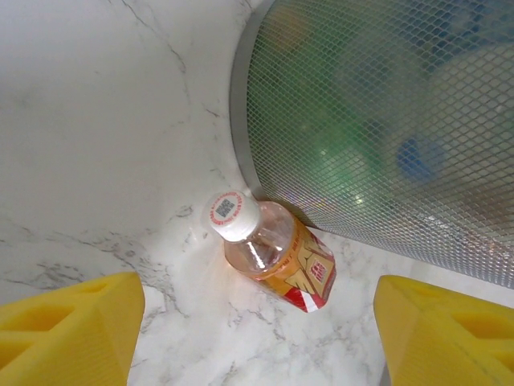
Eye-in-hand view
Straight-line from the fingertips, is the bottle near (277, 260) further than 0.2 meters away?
No
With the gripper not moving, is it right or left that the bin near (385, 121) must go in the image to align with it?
Left
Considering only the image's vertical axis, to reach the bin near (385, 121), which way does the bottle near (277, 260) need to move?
Up
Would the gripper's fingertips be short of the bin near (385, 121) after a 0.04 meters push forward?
Yes
